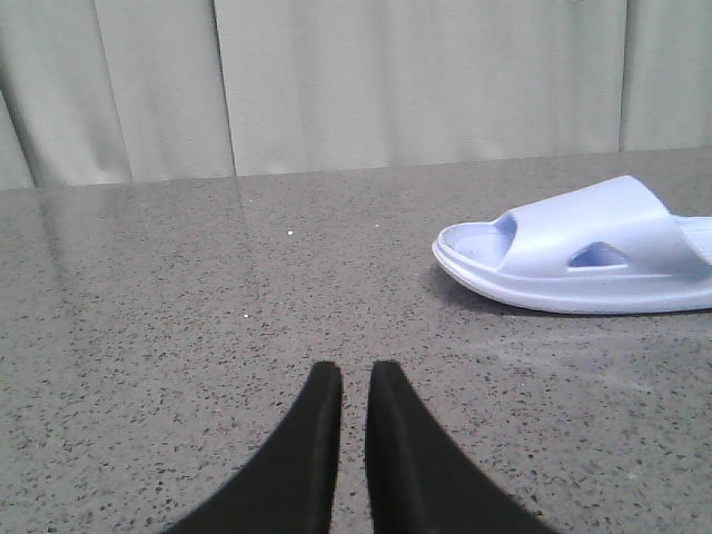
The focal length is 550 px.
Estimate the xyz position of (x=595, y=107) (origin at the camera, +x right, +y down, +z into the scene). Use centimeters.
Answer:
(26.5, -15.3, 61.3)

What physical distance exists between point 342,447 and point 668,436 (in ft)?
0.43

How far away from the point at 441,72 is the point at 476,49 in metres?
0.04

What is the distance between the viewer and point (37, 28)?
59.3 cm

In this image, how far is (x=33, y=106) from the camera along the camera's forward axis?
63.2cm

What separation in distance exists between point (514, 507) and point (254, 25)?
1.915 ft

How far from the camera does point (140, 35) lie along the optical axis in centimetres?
57.9

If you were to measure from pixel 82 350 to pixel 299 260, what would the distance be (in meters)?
0.15

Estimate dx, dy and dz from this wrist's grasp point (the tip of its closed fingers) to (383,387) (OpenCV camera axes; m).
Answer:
(0.005, -0.007, -0.018)

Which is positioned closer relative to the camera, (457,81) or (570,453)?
(570,453)

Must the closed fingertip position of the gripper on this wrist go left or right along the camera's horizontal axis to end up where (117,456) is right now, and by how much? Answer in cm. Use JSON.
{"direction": "left", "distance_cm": 10.0}

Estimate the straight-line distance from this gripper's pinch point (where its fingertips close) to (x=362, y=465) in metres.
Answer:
0.12

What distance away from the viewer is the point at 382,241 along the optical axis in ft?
1.41

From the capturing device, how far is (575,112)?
2.027ft

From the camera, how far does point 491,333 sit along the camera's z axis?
0.986 ft

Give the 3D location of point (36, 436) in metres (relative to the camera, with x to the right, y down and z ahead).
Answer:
(-0.144, 0.086, 0.248)

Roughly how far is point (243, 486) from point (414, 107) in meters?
0.59

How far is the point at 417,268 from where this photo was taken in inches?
15.06

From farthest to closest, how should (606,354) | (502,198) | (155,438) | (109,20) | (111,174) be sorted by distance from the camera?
(111,174) → (109,20) → (502,198) → (606,354) → (155,438)

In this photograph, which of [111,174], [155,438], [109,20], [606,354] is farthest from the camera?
[111,174]

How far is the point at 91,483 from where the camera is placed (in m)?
0.22

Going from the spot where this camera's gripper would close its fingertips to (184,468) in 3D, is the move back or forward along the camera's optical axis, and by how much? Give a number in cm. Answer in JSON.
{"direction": "forward", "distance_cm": 10.7}

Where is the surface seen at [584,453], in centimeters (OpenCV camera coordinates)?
(8.9, 8.2, 21.7)

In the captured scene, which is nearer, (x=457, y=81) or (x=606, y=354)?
(x=606, y=354)

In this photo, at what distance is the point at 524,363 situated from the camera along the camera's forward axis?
0.27 m

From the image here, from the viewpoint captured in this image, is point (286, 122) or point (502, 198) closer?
point (502, 198)
